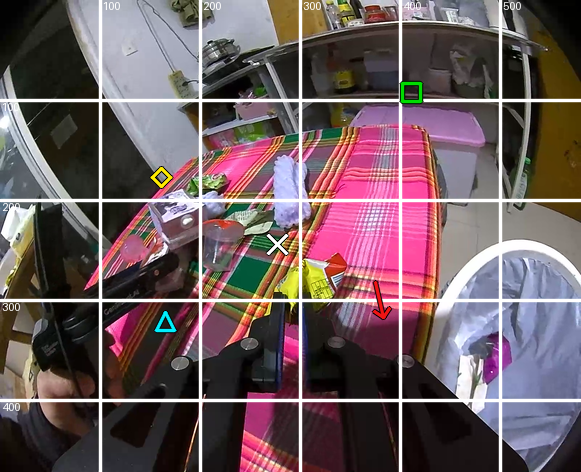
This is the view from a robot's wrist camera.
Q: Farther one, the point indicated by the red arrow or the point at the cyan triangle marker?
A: the point at the cyan triangle marker
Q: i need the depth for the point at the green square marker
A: ~713 millimetres
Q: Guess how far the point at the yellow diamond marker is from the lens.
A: ~1276 millimetres
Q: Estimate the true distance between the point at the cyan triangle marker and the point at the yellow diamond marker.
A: ~1400 millimetres
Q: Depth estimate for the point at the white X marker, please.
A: ~213 millimetres
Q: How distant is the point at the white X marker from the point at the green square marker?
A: ~1007 millimetres
